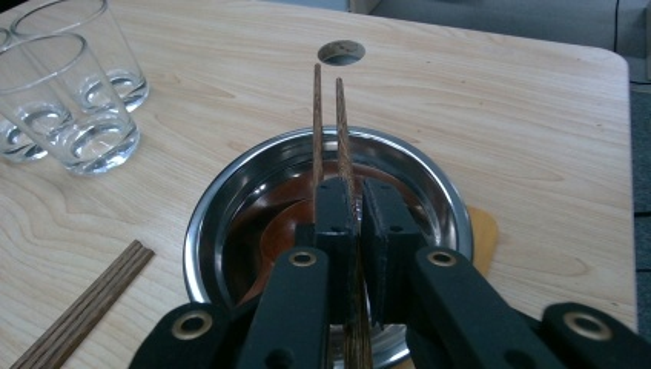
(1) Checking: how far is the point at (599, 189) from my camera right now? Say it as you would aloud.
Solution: twenty-one centimetres
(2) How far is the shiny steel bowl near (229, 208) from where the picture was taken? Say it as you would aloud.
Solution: eighteen centimetres
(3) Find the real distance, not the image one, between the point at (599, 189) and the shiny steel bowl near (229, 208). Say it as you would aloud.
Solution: twenty-three centimetres
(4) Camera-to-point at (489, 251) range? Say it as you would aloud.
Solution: nineteen centimetres
